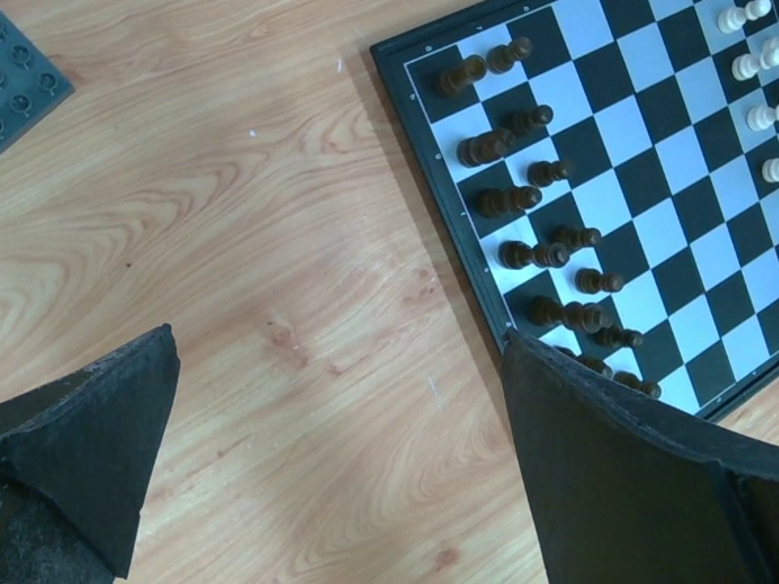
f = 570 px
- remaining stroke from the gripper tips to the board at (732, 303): 0.150 metres.
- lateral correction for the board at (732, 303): Right.
